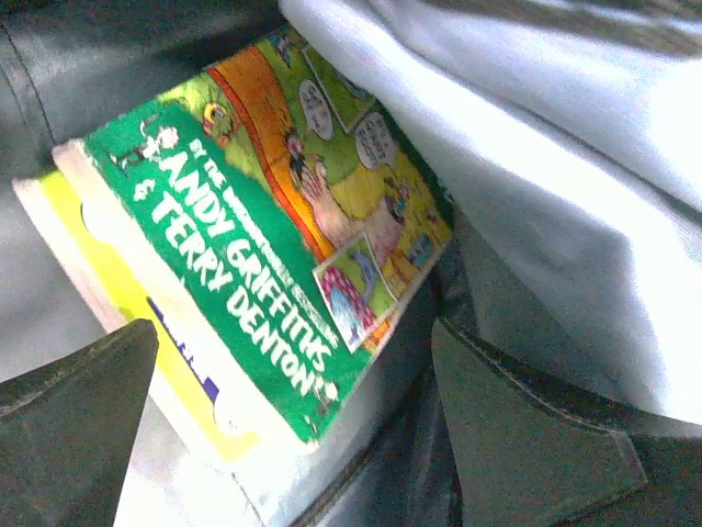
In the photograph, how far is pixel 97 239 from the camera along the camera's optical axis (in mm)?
149

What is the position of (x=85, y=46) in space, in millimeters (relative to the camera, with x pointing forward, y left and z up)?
(171, 100, 81)

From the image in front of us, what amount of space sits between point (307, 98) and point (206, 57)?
0.188 ft

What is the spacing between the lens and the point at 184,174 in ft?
0.48

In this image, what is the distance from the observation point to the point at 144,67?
18.7 cm

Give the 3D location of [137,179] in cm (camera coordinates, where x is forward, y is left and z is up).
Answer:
(13.6, 6.3, 2.5)

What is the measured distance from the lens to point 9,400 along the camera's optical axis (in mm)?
80

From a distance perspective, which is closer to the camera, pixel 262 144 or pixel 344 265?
pixel 262 144

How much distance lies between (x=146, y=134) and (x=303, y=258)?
71 millimetres

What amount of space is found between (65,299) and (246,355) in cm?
7.5

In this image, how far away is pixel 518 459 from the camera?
90 millimetres

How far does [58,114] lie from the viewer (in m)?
0.17

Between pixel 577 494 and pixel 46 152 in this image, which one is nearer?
pixel 577 494

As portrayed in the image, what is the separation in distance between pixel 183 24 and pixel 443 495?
11.18 inches

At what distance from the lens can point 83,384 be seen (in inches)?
3.83

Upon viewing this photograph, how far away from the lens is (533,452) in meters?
0.08

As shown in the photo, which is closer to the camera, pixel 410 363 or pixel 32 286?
pixel 32 286

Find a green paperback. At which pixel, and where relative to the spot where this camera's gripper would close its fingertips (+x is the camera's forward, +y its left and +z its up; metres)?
(263, 275), offset (0.020, 0.013, 0.016)
